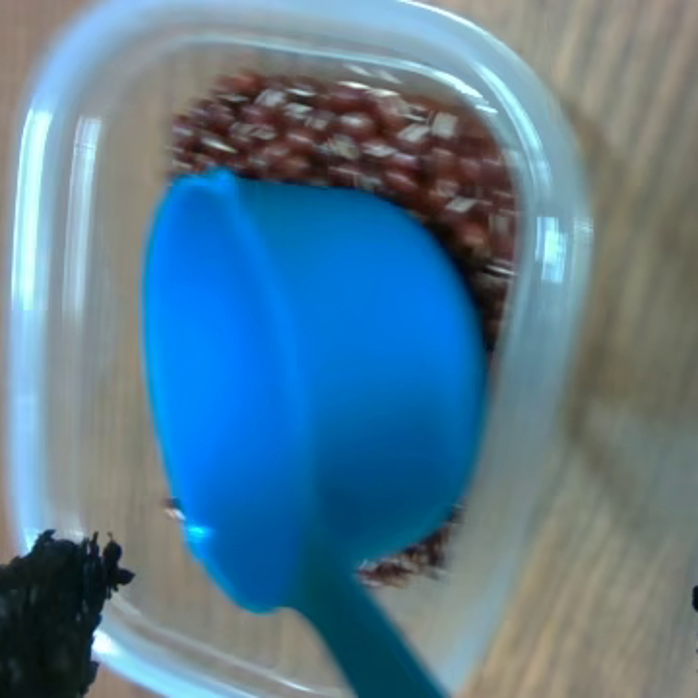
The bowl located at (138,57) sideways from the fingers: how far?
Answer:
0.057 m left
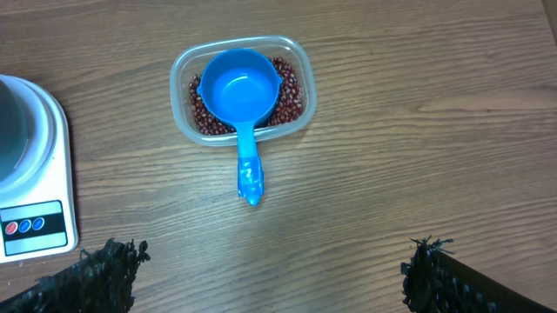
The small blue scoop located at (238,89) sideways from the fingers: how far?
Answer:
0.049 m left
